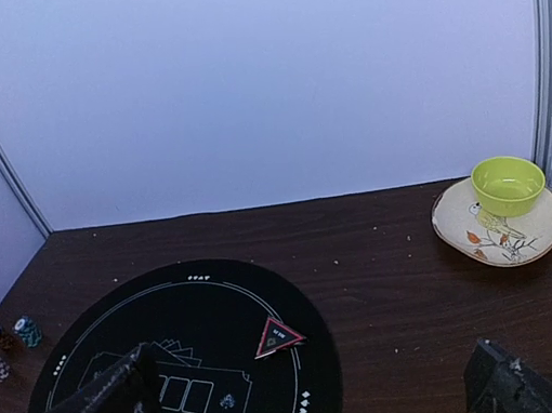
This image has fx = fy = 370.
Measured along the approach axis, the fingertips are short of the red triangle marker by 0.248 m.
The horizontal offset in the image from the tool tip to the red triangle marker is 0.044 m left.
